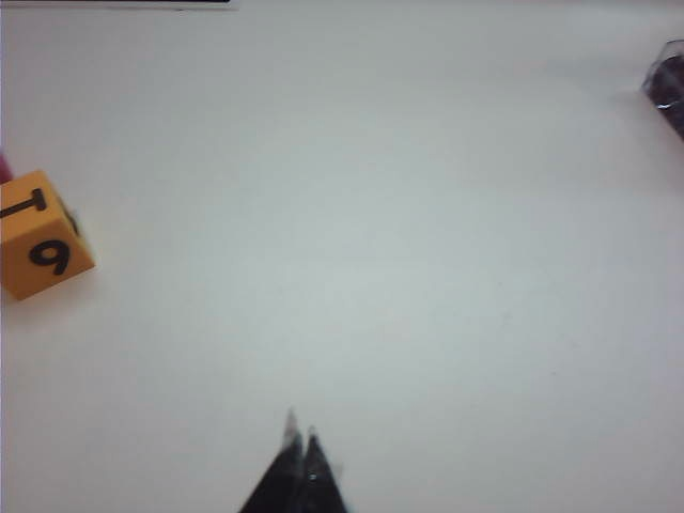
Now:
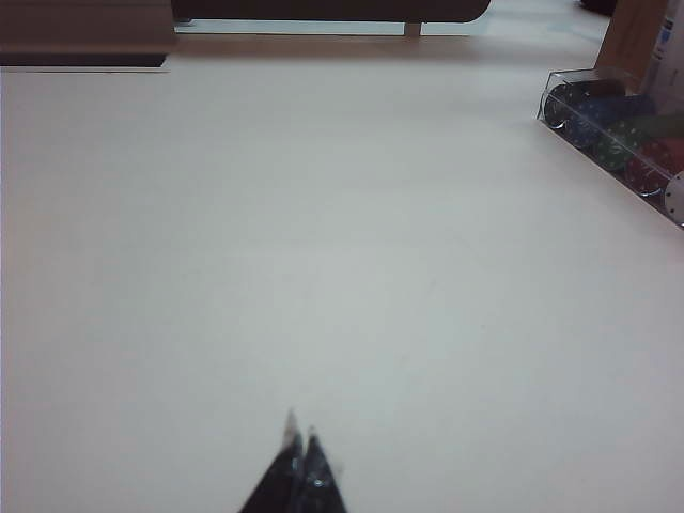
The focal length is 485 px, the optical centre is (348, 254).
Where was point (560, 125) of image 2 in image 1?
[667, 105]
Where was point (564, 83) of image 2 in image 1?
[679, 56]
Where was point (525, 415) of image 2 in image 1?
[586, 476]
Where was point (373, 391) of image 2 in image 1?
[444, 438]
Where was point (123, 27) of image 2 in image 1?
out of view
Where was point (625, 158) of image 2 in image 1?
out of view
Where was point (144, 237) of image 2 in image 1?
[228, 242]
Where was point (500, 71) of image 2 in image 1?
[605, 11]
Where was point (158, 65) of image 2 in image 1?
[227, 1]
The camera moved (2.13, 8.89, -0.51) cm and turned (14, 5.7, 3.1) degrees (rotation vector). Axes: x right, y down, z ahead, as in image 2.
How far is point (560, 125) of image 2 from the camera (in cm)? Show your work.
In image 1: (667, 105)
Lens distortion: small
Corrected for the turn = (667, 105) rotated by (-14, -5.7, -3.1) degrees = (585, 219)
Shift in y = 219 - 125 = 94 px
Pixels from centre = 219 - 254 = -35 px
Depth = (focal length * move down - pixels from centre * move ahead) / shift = (485 * 8.89 - (-35) * (-0.51)) / 94 = (4311.65 - 17.85) / 94 = 4293.8 / 94 = 45.7 cm
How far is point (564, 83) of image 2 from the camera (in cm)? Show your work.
In image 1: (679, 56)
Lens distortion: small
Corrected for the turn = (679, 56) rotated by (-14, -5.7, -3.1) degrees = (587, 177)
Shift in y = 177 - 83 = 94 px
Pixels from centre = 177 - 254 = -77 px
Depth = (focal length * move down - pixels from centre * move ahead) / shift = (485 * 8.89 - (-77) * (-0.51)) / 94 = (4311.65 - 39.27) / 94 = 4272.38 / 94 = 45.5 cm
